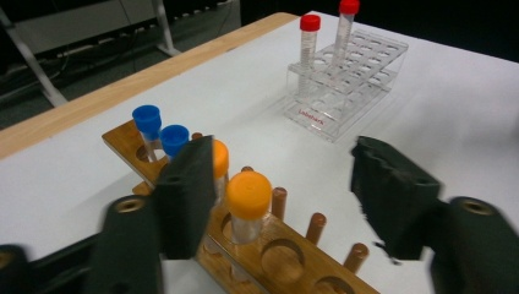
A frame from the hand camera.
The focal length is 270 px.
Input: Relative to the orange cap at pixel (249, 188), does the red cap at pixel (310, 20) belong to the background or the foreground of the shot?
Output: The background
Input: If an ultrasonic sensor beside the lens pinged both, which echo would return first: the orange cap at pixel (249, 188) or the red cap at pixel (310, 20)?
Output: The orange cap
